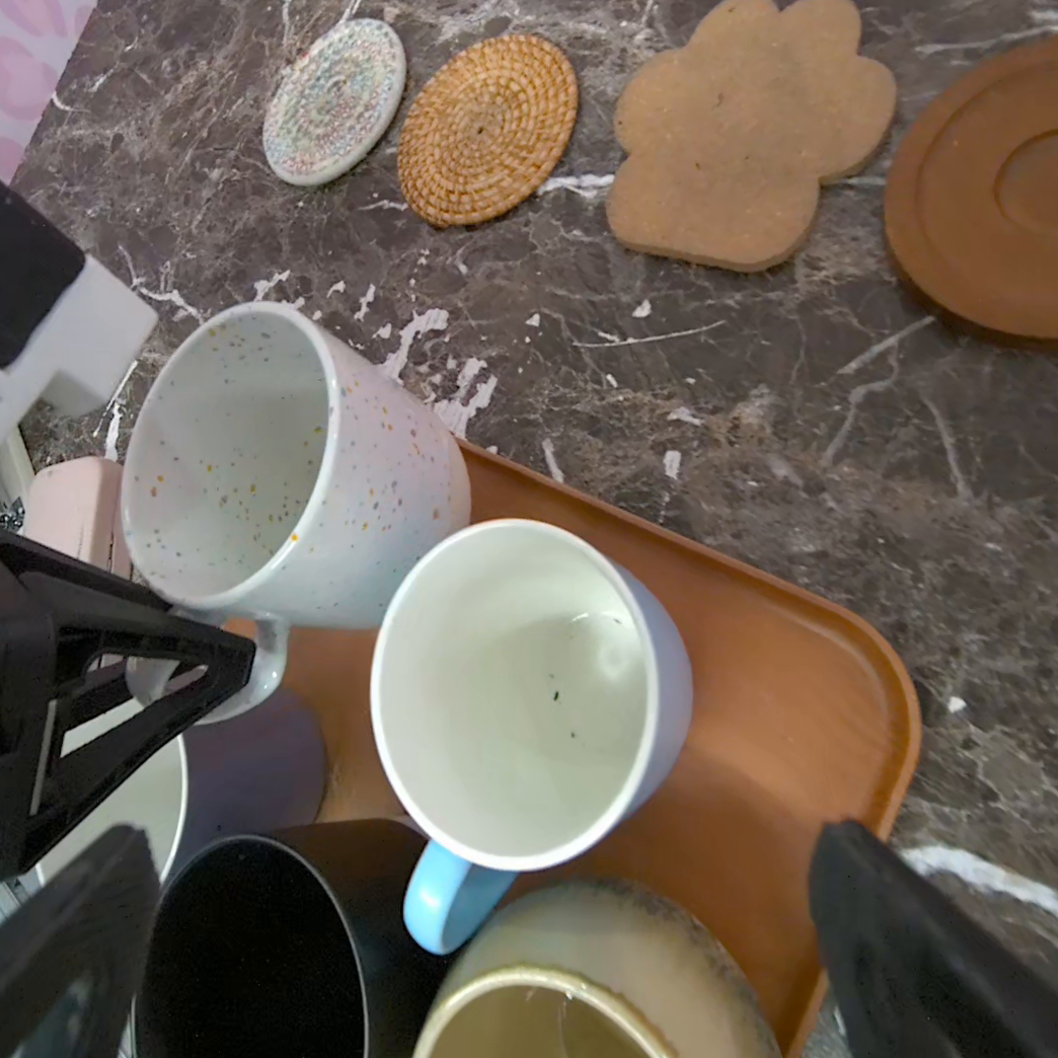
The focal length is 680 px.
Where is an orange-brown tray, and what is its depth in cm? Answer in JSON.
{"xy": [804, 739], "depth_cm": 23.5}
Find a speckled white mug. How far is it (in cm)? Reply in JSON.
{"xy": [358, 503], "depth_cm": 19.5}
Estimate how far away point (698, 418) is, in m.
0.282
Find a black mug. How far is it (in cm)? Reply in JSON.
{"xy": [291, 980], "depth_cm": 24.1}
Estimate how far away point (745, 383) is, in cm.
27.7
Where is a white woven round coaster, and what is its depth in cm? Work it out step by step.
Position in the image: (331, 109)
Opposite edges: (273, 170), (397, 35)
Span in the image = sqrt((397 - 273)^2 + (170 - 35)^2) = 183 px
True span ≈ 10.6 cm
Distance from the camera = focal length * true span / span in the image = 680 * 10.6 / 183 = 39.4 cm
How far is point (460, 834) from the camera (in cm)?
17.9
